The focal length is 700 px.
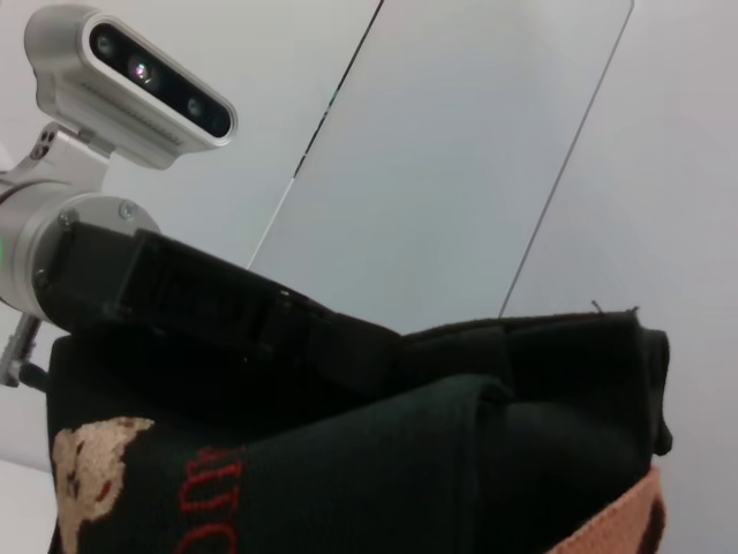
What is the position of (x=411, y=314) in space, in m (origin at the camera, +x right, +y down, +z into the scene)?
(0.037, 0.038, 0.744)

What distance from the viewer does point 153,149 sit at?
298 millimetres

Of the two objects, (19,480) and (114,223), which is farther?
(19,480)

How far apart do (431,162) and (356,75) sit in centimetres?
24.3

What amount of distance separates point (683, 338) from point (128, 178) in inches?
24.43

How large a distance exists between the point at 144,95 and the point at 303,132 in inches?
28.46

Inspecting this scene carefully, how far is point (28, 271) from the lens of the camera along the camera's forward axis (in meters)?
0.214

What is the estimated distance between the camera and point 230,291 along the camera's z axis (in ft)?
0.518

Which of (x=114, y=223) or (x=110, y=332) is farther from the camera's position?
(x=114, y=223)

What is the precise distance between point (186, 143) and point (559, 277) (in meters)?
0.447

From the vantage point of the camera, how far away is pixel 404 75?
36.66 inches

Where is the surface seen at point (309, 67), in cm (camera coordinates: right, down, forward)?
(-9.2, -29.0, 96.2)

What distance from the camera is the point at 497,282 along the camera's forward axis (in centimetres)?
69.8

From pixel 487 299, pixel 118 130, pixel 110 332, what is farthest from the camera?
pixel 487 299

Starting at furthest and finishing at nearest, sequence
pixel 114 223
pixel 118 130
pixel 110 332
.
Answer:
pixel 118 130 → pixel 114 223 → pixel 110 332

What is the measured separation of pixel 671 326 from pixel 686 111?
0.711ft

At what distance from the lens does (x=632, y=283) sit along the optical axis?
2.016 ft

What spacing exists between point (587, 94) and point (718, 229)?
220 mm

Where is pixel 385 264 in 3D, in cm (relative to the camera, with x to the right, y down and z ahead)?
(1.0, -1.6, 79.8)

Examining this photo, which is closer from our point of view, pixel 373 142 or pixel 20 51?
pixel 20 51

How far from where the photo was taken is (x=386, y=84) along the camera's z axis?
94.4cm

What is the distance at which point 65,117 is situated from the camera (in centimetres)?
27.2

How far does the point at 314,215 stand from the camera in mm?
914
